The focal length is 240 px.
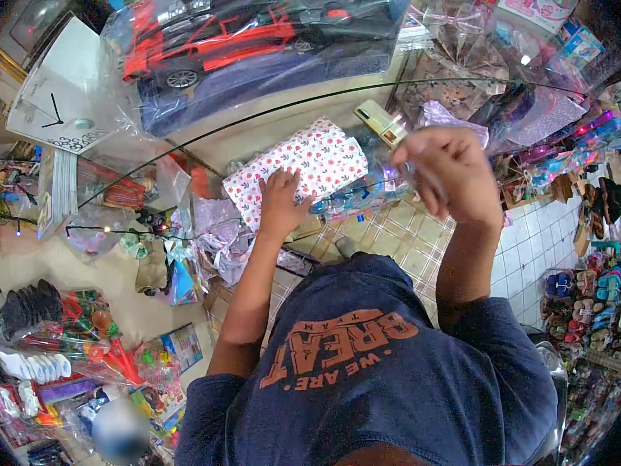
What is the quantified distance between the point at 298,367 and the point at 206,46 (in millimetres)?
338

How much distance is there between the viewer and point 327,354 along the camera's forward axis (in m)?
0.265

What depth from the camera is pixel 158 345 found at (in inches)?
35.32

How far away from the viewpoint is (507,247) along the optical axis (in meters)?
1.435

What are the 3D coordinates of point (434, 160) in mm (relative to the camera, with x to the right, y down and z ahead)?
(108, -62, 180)

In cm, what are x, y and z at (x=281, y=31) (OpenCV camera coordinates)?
(-2.1, -15.5, 13.4)

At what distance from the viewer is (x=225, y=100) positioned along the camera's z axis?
0.579 ft

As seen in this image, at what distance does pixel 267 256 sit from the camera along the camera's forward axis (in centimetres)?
45.9

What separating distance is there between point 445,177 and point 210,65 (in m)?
0.225

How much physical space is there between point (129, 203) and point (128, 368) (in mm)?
570

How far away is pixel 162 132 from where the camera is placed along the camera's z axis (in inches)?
7.11

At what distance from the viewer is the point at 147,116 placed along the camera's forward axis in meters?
0.159

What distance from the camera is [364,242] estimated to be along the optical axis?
4.787 ft

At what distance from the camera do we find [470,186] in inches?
6.97

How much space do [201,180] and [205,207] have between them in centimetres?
12.1

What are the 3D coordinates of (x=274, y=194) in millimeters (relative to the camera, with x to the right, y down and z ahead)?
(-77, -83, 501)
